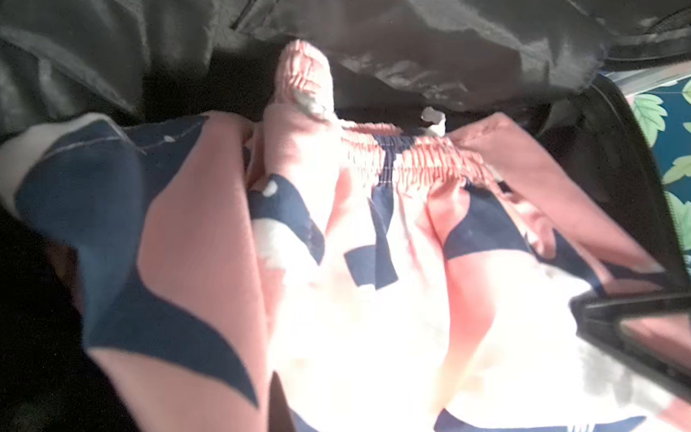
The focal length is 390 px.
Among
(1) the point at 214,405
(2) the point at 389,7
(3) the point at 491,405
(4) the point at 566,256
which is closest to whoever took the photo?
(1) the point at 214,405

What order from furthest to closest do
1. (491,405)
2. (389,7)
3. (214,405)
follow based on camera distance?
(491,405), (389,7), (214,405)

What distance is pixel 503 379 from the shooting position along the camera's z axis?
190 mm

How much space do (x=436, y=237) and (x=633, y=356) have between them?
0.286 ft

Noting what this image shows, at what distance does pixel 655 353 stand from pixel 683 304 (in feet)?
0.072

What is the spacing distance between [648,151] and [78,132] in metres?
0.338

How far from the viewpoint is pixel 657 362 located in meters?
0.202

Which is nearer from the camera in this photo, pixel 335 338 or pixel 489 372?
pixel 335 338

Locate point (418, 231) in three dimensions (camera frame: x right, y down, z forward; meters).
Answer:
(0.031, 0.006, 0.197)

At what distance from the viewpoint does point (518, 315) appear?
196 mm

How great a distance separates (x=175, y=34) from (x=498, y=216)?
0.169 meters

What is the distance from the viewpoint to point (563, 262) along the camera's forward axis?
223 millimetres

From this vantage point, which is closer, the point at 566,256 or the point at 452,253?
the point at 452,253

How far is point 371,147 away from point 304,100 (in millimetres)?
61

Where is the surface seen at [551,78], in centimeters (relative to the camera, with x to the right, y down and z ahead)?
(10.8, -7.2, 23.9)

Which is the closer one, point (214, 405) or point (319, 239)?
point (214, 405)

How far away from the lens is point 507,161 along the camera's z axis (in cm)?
25.1

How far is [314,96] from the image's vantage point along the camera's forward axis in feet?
0.467

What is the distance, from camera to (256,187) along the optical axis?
108 millimetres

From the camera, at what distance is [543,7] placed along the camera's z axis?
8.23 inches

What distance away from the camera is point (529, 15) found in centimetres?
20.3

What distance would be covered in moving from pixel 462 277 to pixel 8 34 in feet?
0.614

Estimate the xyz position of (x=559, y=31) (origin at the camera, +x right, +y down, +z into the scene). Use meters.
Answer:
(0.106, -0.090, 0.224)
